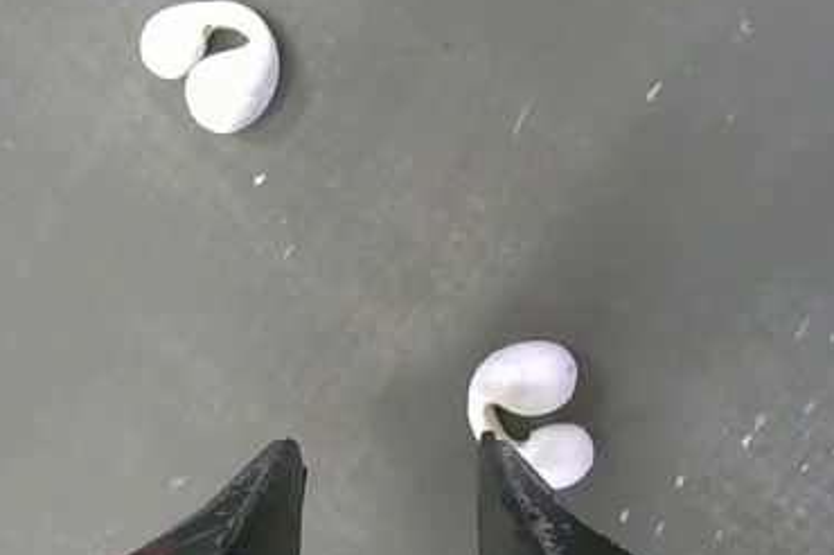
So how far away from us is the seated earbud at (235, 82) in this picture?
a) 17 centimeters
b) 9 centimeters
a
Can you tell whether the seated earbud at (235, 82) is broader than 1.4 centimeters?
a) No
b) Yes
b
